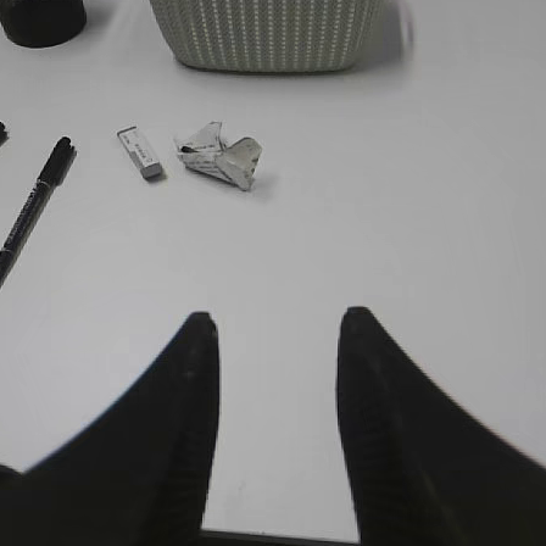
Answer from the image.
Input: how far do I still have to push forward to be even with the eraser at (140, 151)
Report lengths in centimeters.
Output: 34.9
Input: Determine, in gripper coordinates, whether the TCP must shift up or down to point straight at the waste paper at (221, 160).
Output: down
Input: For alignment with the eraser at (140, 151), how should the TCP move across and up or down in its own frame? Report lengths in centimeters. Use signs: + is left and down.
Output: [+10.2, +6.0]
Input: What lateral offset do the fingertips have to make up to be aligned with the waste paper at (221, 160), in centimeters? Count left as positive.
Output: +3.9
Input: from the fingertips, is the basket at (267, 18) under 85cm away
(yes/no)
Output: yes
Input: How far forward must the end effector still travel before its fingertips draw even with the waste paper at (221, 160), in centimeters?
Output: 32.6
